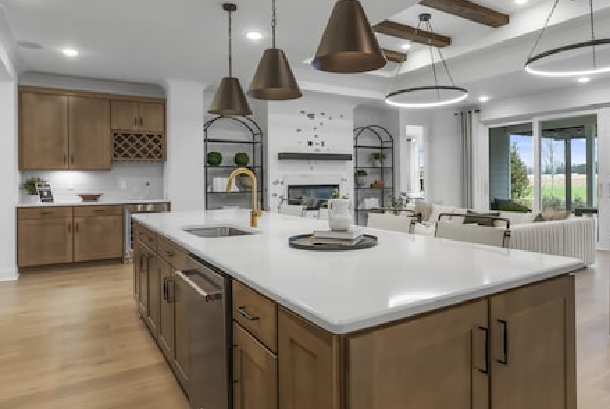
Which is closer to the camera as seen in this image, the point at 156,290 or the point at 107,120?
the point at 156,290

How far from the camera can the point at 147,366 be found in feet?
9.38

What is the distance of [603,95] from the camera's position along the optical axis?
19.0ft

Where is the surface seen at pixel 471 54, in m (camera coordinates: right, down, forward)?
(2.14, -1.91, 5.11)

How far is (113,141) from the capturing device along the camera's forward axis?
6.08 meters

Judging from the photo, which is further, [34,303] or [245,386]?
[34,303]

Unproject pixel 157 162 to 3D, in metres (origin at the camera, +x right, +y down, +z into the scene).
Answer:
(-2.18, -0.66, 6.50)

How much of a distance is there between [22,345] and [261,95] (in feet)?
8.10

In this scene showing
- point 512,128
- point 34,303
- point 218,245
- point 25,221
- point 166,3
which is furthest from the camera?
point 512,128

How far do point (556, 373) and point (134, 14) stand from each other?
399 centimetres

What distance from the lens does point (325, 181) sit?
7407 mm

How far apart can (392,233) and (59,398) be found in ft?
6.72

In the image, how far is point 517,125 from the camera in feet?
24.9

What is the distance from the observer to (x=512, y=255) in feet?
5.69

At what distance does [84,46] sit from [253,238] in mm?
3633

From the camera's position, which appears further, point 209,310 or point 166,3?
point 166,3

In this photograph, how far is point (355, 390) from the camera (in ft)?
3.45

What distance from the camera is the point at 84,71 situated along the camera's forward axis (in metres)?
5.77

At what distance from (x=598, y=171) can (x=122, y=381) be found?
6.70 m

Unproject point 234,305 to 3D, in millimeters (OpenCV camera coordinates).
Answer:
(-248, 356, 1583)

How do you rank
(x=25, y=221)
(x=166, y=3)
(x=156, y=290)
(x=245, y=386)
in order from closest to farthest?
(x=245, y=386) < (x=156, y=290) < (x=166, y=3) < (x=25, y=221)

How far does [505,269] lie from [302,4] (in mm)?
2835

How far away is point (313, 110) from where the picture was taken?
722 centimetres
